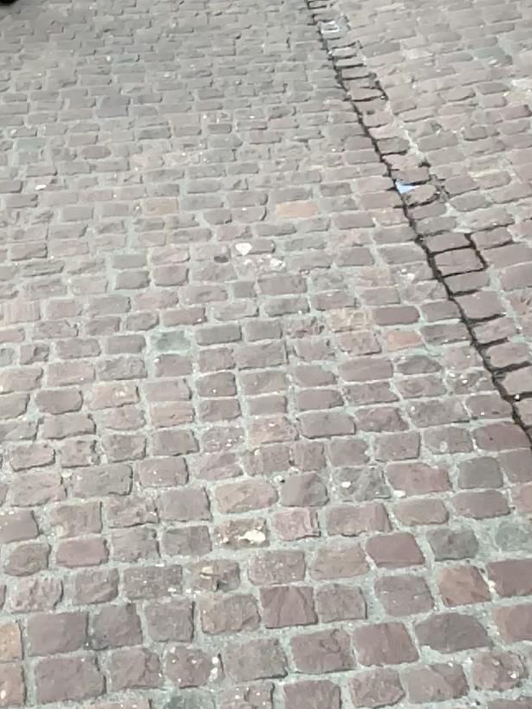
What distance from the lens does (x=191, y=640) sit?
7.07ft

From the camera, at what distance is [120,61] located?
4.82m

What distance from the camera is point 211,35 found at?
5032mm

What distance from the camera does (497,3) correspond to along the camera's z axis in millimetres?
5052

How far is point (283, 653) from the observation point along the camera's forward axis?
6.94 ft

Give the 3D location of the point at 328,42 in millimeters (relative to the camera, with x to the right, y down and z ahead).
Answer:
(218, -1074, 4869)

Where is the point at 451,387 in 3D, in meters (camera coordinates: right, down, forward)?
(0.38, 0.07, 2.79)

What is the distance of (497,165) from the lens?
3724mm

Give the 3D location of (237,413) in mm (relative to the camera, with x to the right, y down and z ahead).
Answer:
(-56, 118, 2752)

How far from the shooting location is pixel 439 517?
2413mm

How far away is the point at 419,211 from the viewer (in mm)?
3539

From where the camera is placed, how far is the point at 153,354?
2978 mm
